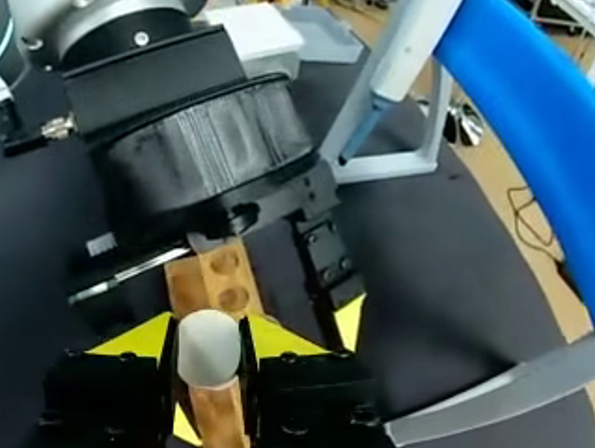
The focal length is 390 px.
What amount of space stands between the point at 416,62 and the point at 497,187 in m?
1.498

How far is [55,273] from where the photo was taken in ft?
1.113

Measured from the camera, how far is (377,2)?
2.273 meters

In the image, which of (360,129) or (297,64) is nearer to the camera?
(360,129)

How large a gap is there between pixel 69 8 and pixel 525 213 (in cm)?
173.7

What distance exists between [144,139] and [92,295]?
9.2 cm

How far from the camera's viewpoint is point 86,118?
11.6 cm

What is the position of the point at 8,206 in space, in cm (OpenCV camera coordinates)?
(-33.1, -1.2, 36.7)

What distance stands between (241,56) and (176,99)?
365 millimetres

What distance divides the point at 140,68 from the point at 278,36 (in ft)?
1.353

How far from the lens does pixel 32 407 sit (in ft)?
0.875

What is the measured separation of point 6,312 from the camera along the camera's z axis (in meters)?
0.306

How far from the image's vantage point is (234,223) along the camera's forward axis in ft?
0.389

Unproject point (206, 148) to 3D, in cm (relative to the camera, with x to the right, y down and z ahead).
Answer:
(-2.1, -1.8, 9.0)

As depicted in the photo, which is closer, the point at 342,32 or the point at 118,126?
the point at 118,126

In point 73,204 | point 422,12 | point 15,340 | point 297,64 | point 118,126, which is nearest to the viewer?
point 118,126

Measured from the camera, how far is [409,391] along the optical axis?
1.086ft

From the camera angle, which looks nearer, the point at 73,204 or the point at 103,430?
the point at 103,430

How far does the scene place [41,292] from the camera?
327 millimetres

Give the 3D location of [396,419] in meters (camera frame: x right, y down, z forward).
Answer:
(0.096, 0.174, 0.316)

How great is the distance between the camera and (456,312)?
377mm

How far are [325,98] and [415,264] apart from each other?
25.9 centimetres

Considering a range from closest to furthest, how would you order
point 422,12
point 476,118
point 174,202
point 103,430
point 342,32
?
point 103,430 < point 174,202 < point 422,12 < point 342,32 < point 476,118
